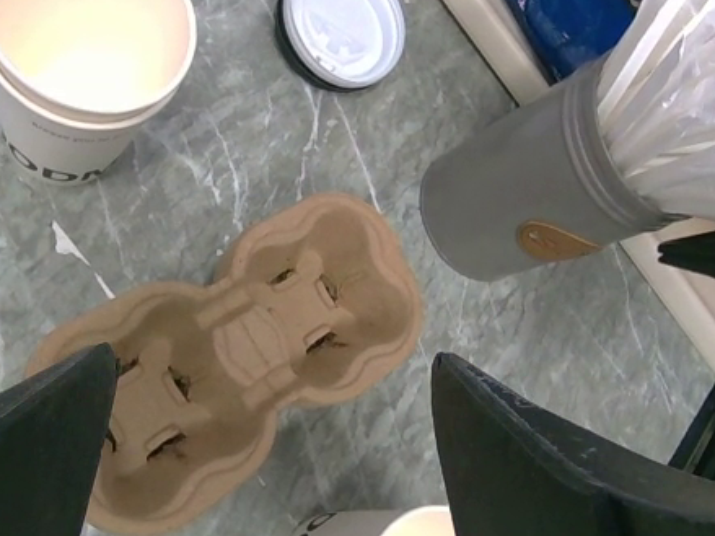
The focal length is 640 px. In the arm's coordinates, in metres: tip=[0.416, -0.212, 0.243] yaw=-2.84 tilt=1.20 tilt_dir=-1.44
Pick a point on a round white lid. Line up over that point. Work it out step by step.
Round white lid: at (342, 17)
Going straight down, the gripper lands at: (126, 423)
Error right in the picture ≈ 0.122 m
Error up in the picture ≈ 0.284 m
Picture right, in the arm's axes = (cos(yaw), sin(yaw)) = (cos(-2.84), sin(-2.84)) = (-0.955, -0.297)
Picture up, in the arm's axes = (-sin(yaw), cos(yaw)) = (0.297, -0.955)
Move = error right · picture right + error up · picture up = 0.122 · (-0.955, -0.297) + 0.284 · (0.297, -0.955) = (-0.032, -0.307) m
New position = tip + move = (0.416, -0.212) + (-0.032, -0.307) = (0.384, -0.519) m
Distance to move = √((-0.032)² + (-0.307)²) = 0.309 m
Lined up to begin with (within 0.02 m)? 0.309 ≥ 0.02, so no
